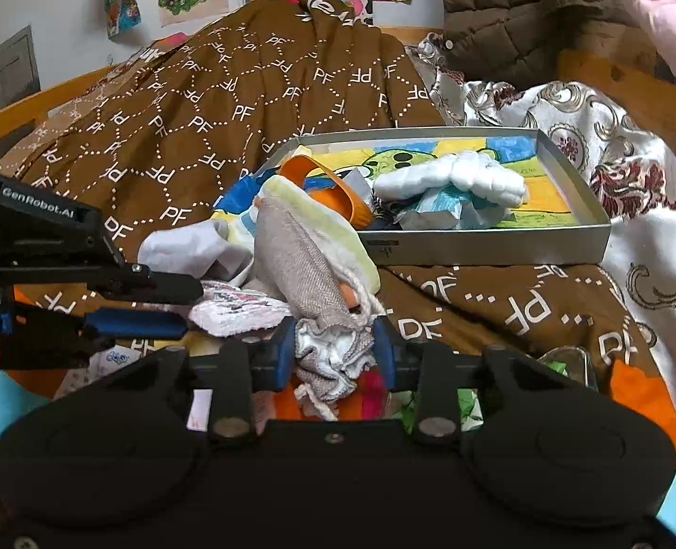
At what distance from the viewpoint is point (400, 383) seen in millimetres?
98

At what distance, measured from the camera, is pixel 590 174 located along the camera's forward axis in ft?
0.981

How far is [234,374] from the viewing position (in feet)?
0.275

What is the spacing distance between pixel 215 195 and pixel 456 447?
0.378 metres

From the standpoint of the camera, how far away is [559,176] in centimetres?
31.7

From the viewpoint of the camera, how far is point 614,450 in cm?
4.2

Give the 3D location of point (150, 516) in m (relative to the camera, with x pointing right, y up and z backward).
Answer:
(-0.027, -0.035, -0.037)

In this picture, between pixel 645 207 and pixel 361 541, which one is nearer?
pixel 361 541

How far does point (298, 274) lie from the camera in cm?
15.9

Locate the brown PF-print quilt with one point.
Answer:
(227, 114)

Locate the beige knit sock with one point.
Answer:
(302, 264)

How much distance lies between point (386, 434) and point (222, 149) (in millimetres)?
417

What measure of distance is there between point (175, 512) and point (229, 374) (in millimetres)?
46

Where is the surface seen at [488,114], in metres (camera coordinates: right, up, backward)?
(0.255, 0.272, -0.515)

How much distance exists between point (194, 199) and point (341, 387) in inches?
12.20

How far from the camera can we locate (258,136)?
16.48 inches

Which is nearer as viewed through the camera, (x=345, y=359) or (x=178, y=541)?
(x=178, y=541)

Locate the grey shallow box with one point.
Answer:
(489, 246)

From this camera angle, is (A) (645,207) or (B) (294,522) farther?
(A) (645,207)

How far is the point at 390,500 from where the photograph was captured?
4.3cm
